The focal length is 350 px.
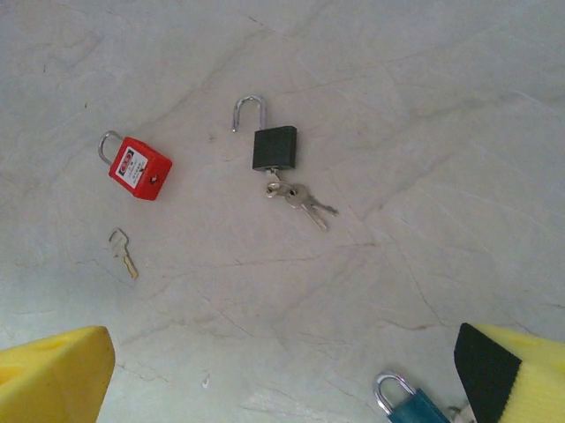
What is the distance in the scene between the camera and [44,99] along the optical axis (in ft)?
1.32

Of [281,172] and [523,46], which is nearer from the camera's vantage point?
[523,46]

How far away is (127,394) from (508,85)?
35.2 cm

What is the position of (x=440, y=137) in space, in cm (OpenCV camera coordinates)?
(9.5, -4.4, 20.1)

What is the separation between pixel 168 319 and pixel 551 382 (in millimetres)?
263

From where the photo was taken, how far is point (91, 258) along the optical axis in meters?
0.33

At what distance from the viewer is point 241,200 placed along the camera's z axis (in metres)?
0.26

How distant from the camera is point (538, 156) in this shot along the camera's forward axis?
0.18m

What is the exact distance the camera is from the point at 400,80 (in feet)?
0.71

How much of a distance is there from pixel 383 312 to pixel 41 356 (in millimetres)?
175

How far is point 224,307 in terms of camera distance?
0.26 m

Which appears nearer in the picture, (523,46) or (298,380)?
(523,46)

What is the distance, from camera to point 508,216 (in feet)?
0.60

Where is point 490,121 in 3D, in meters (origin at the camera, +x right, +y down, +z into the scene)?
(0.118, -0.051, 0.191)

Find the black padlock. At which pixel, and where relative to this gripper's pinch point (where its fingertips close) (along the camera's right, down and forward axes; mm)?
(274, 147), offset (-4, -80, 145)

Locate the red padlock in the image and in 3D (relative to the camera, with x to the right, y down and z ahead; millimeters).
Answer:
[139, 167], at (-114, -37, 285)

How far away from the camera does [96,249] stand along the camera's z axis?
12.94 inches

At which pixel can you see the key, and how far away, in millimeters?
(124, 252), 310 millimeters

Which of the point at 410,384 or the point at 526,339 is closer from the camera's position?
the point at 526,339

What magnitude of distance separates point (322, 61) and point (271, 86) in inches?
1.65
